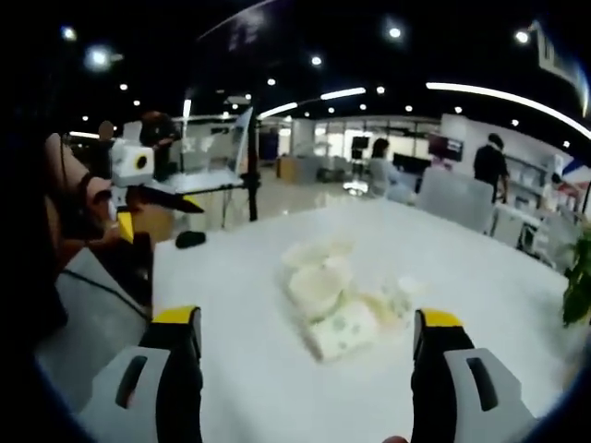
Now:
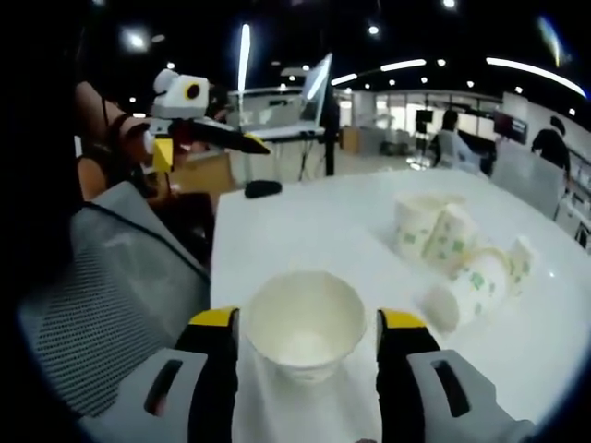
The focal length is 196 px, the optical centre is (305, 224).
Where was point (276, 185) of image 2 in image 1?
[201, 235]
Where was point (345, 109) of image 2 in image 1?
[285, 137]
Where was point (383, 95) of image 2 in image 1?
[322, 122]
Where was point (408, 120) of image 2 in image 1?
[345, 146]
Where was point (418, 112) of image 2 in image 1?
[355, 139]
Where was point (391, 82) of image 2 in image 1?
[331, 110]
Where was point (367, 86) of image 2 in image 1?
[306, 114]
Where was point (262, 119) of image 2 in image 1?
[204, 146]
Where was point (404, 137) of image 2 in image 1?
[340, 163]
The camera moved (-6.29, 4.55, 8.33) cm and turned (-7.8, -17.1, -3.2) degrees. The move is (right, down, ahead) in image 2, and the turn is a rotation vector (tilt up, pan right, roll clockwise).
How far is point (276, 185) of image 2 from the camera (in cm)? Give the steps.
Match in image 1: (201, 235)
Lens distortion: too large to triangulate
Estimated depth: about 50.0 cm
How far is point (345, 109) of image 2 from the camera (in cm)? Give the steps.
Match in image 1: (285, 137)
Lens distortion: too large to triangulate
Estimated depth: about 492.8 cm
